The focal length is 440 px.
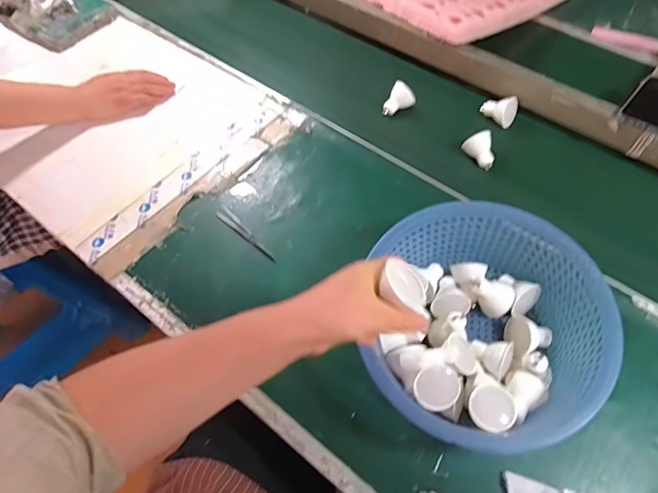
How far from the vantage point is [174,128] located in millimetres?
780

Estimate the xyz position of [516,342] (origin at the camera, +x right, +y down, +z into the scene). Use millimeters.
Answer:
(226, 115, 510)

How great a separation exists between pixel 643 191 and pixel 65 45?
3.675ft

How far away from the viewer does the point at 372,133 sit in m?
0.793

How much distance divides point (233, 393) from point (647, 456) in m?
0.454

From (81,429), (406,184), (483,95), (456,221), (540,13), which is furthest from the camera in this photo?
(540,13)

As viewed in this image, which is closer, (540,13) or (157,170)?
(157,170)

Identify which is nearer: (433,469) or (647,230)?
(433,469)

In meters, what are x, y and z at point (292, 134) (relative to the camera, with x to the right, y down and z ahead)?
(-0.059, -0.192, 0.758)

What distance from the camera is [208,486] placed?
1.745 feet

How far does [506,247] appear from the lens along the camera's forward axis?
1.819 ft

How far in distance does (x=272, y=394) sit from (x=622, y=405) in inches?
16.11

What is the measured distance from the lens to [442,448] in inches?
19.00

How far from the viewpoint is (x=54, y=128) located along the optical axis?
0.788 meters

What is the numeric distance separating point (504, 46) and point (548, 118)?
29.2 cm

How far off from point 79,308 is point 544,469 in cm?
114.0

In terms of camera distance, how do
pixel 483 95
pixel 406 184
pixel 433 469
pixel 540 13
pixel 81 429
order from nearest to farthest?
pixel 81 429
pixel 433 469
pixel 406 184
pixel 483 95
pixel 540 13

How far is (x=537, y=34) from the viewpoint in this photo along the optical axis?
880 millimetres

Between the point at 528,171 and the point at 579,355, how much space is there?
38.7 cm

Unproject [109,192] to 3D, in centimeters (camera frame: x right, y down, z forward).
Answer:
(-33.2, -8.3, 70.4)

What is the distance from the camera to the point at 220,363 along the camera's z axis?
0.354 m

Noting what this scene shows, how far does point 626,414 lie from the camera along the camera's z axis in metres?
0.486

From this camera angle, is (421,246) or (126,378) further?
(421,246)
